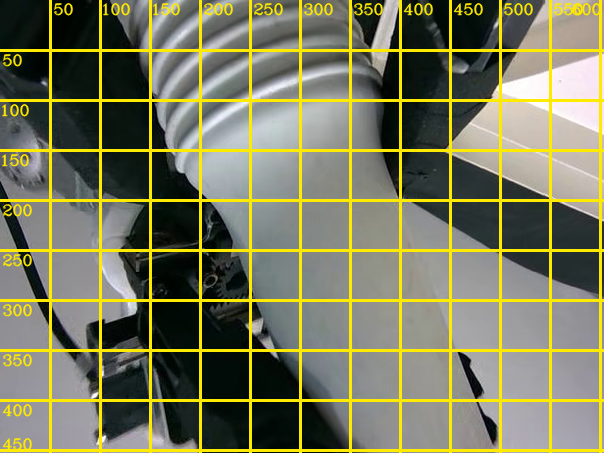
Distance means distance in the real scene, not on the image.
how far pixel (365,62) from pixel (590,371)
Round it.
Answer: Around 68 centimeters.
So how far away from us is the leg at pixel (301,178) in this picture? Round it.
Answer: Estimated at 8 centimeters.
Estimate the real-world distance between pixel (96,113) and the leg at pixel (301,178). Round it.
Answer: roughly 4 centimeters
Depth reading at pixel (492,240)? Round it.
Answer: Its depth is about 52 centimeters.
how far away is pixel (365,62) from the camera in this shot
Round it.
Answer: Estimated at 8 centimeters.
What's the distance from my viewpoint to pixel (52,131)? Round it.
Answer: About 6 centimeters.
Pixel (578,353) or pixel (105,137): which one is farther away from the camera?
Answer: My answer is pixel (578,353).
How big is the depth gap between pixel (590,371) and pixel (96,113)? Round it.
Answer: Roughly 49 centimeters.
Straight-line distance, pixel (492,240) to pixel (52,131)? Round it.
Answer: Roughly 55 centimeters in a straight line.
